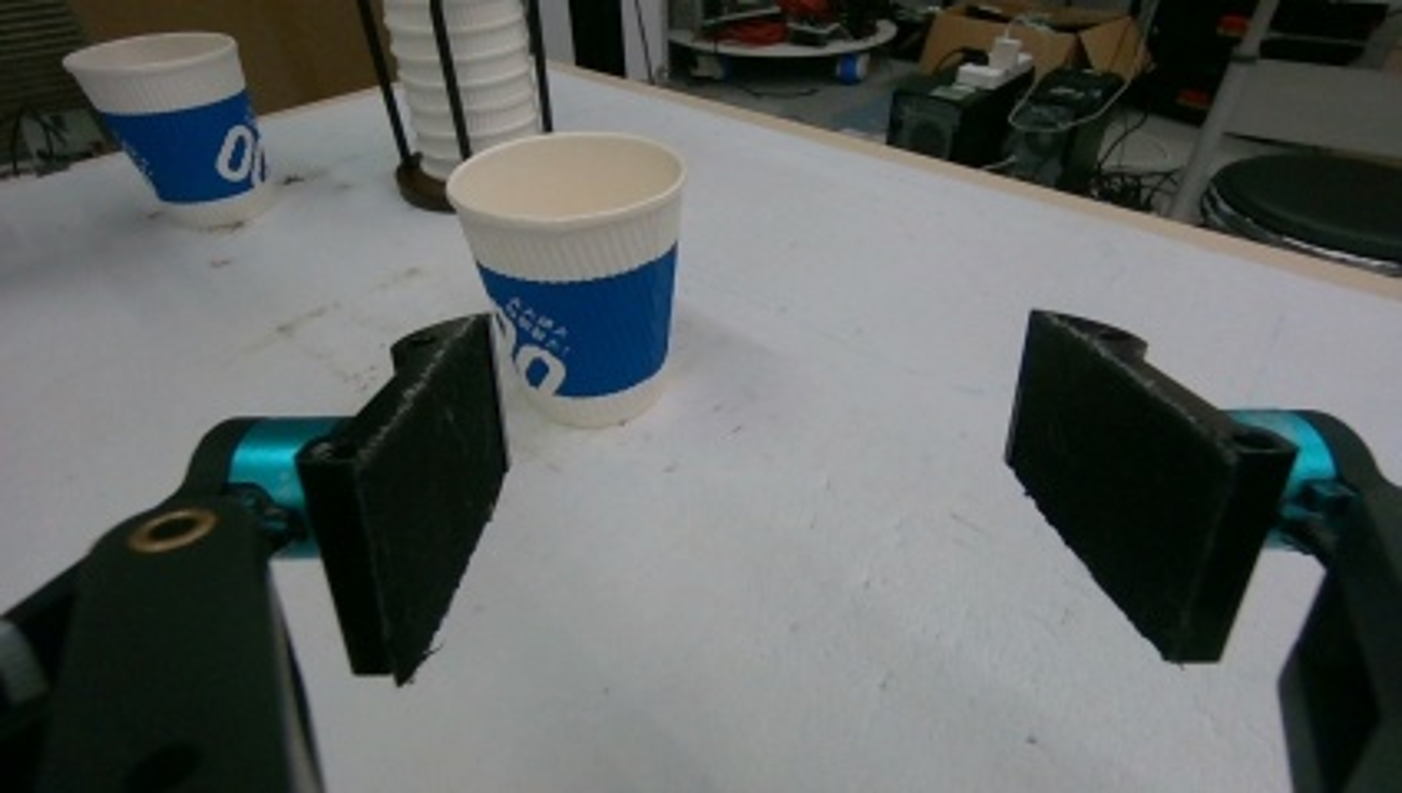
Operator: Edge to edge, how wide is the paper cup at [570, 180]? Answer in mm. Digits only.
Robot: 64
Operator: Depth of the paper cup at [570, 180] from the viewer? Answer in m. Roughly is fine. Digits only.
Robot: 0.27
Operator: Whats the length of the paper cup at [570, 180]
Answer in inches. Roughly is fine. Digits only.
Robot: 4
